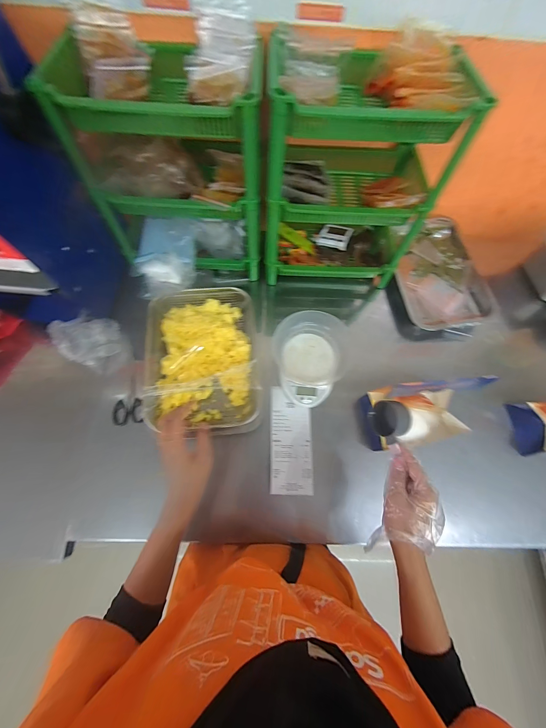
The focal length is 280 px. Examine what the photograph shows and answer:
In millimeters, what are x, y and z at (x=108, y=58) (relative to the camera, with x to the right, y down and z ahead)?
(-246, -457, 419)

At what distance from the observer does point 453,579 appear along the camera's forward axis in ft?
4.536

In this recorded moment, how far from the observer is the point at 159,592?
36.2 cm

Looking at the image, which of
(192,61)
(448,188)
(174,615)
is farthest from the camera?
(448,188)

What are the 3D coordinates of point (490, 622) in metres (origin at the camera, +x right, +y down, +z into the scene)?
(0.967, 1.149, 1.247)

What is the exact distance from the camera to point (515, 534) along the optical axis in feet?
1.750

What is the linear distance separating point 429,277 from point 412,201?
0.249m

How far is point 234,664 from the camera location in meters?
0.217

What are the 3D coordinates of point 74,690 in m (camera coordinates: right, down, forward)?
(-0.149, 0.245, 0.210)

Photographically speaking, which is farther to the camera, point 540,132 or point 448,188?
point 448,188

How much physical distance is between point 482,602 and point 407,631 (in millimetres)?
1456

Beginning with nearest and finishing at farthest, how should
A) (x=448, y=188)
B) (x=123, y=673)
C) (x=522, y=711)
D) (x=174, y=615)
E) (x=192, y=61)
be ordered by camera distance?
(x=123, y=673) < (x=174, y=615) < (x=192, y=61) < (x=448, y=188) < (x=522, y=711)

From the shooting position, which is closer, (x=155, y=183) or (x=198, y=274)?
(x=155, y=183)

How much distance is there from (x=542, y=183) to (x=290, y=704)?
1.013 meters

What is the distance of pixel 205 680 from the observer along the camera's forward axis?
8.05 inches

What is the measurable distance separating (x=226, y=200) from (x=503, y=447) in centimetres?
73.2

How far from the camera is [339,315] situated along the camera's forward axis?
0.746 m

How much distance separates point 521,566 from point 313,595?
1.496 metres

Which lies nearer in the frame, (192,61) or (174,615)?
(174,615)

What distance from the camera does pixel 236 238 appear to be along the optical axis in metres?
0.657

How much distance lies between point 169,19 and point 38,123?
25.3 centimetres

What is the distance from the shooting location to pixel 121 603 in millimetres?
352

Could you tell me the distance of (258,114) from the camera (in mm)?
372
